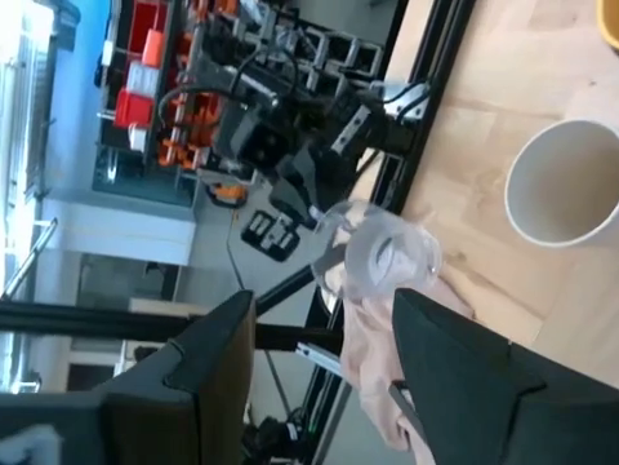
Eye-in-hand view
(1) Distance of the beige cup at 571,182 from the lens?
Solution: 31.0 cm.
(2) How far does the camera sit from pixel 617,136?
Solution: 24.8 cm.
(3) Is it pixel 214,318 or pixel 333,428 that's closer to the camera?
Solution: Pixel 214,318.
